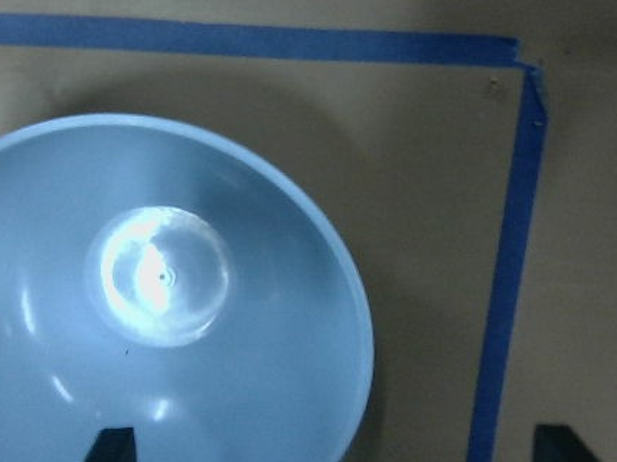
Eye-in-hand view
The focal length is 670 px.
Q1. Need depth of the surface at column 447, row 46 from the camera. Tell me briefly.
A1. Maybe 8.2 inches.

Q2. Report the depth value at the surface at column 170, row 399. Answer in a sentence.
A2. Its depth is about 9.4 inches.

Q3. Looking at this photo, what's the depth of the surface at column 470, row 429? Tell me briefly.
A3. 10.2 inches.

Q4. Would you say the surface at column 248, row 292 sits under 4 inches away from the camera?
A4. no

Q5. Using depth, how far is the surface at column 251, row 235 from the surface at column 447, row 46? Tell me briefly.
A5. Somewhere around 3.4 inches.

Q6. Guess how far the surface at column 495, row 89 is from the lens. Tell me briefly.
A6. 8.4 inches.

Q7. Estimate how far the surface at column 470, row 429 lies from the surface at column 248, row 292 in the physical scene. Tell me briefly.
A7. Approximately 4.1 inches.

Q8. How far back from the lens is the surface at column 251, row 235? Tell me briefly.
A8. Somewhere near 8.7 inches.

